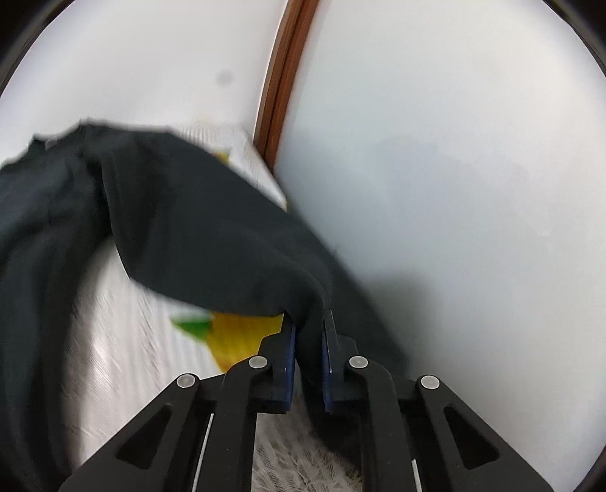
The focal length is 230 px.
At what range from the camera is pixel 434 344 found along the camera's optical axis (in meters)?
0.211

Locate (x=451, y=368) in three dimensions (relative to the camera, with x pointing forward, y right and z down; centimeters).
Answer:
(19.1, 15.1, 11.7)

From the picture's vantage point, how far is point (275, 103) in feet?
1.396

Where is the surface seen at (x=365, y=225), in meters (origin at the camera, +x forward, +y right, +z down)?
(0.292, 0.075, -0.039)

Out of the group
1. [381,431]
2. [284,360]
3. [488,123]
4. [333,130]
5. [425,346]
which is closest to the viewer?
[381,431]

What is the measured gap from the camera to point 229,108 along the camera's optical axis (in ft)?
1.401

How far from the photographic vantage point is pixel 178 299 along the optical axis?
0.142m

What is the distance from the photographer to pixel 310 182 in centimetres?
39.7

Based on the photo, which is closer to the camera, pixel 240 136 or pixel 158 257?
pixel 158 257

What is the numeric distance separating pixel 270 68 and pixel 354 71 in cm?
23.5

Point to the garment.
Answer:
[212,242]

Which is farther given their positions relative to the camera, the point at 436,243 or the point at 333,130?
the point at 333,130

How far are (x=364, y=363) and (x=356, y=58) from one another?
1.163 feet

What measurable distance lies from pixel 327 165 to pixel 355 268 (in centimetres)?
16.4

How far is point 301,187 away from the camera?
0.425m

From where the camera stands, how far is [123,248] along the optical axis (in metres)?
0.141

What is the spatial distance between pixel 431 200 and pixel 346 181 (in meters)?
0.138

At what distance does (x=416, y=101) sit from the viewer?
0.184m
